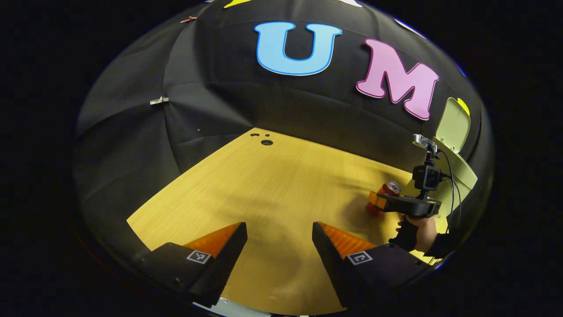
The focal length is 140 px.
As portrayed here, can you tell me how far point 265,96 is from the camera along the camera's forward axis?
0.563 metres

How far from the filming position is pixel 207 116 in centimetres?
61.4

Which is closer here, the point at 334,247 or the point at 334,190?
the point at 334,247

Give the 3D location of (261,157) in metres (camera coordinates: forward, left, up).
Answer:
(0.528, 0.085, 0.019)

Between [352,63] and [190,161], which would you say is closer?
[352,63]

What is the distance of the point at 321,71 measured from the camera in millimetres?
406

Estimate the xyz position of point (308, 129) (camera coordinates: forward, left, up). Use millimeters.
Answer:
(643, -114, 171)

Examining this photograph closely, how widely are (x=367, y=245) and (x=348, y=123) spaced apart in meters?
0.563

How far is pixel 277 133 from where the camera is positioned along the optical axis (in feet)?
2.415

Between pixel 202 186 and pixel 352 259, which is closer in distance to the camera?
pixel 352 259

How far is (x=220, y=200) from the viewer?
322 mm

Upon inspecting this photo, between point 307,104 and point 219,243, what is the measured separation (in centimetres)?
58.5

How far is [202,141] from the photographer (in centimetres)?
67.1

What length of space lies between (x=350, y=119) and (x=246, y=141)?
0.467 metres

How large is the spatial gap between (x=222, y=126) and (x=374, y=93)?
0.731 m

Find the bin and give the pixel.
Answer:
(462, 171)

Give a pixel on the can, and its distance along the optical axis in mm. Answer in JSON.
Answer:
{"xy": [390, 188], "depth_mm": 294}

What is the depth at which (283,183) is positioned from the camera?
42.0cm

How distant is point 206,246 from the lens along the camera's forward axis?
0.084 meters
